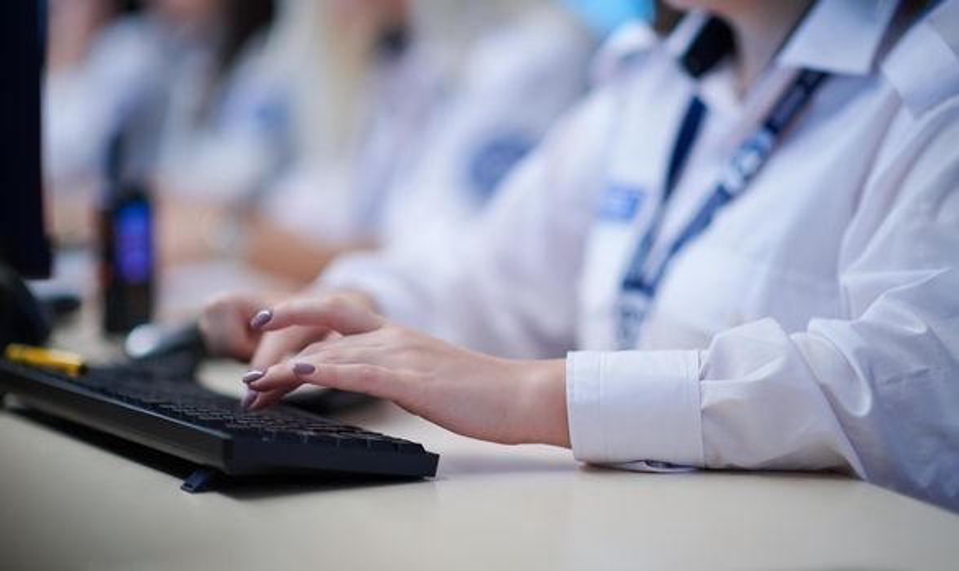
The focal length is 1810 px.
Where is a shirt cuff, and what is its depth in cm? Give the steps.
Location: (635, 407)
Endpoints: (566, 393), (700, 420)
Span in pixels = √((700 - 566)² + (420 - 393)²) = 137 px
Physical span ≈ 7.7 cm
Depth = focal length · physical span / span in pixels = 1810 · 7.7 / 137 = 101.7 cm
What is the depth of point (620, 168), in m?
1.419
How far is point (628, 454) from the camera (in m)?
1.020
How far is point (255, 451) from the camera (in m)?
0.941
